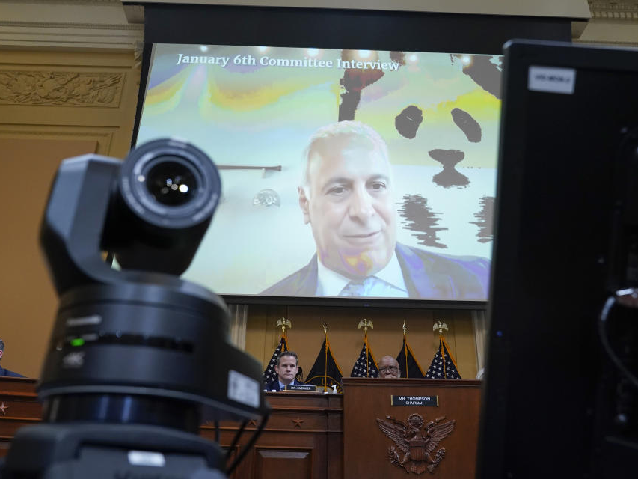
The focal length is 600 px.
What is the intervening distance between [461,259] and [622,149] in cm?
412

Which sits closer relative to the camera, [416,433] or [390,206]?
[416,433]

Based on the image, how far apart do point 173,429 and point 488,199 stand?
456 cm

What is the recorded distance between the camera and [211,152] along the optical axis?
16.0ft

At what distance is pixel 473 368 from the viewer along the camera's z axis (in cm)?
491

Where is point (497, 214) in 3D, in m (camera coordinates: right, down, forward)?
(0.19, -0.03, 0.63)

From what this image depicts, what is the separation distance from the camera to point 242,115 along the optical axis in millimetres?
5074

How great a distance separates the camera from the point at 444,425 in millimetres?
2966

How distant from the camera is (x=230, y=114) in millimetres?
5068

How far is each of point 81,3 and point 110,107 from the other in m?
1.32

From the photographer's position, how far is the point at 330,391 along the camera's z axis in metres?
4.21

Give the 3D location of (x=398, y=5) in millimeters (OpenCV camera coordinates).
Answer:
(717, -2116, 5433)

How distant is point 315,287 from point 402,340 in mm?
919

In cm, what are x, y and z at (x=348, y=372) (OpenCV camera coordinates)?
(24, 107, 484)

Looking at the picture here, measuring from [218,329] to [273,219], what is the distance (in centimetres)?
417

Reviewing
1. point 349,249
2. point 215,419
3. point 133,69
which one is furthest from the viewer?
point 133,69

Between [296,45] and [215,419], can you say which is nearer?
[215,419]

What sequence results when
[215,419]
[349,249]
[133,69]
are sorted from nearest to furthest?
[215,419]
[349,249]
[133,69]

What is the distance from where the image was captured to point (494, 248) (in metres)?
0.63

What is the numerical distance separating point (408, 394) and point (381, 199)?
2099 mm

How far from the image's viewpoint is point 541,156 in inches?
25.2

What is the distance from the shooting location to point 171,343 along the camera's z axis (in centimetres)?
55

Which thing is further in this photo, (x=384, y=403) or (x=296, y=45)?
(x=296, y=45)
